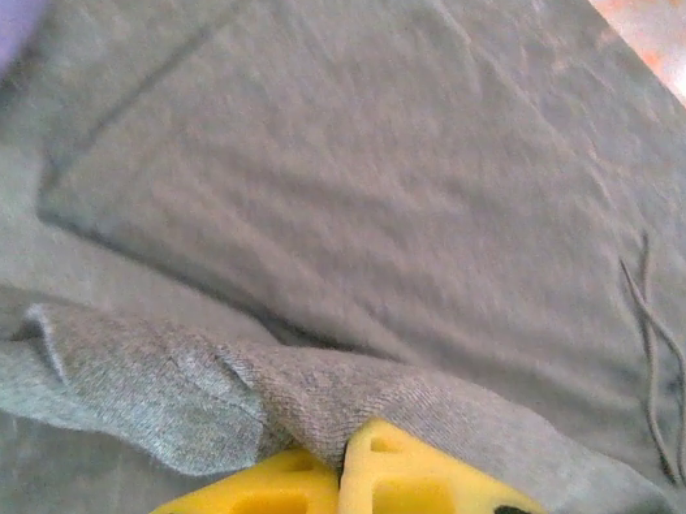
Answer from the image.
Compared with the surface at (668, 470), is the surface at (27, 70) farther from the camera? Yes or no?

No

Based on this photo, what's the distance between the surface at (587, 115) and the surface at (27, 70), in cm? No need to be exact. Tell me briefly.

Best guess: 38cm.

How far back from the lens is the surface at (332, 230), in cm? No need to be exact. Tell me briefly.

It's about 28cm away.

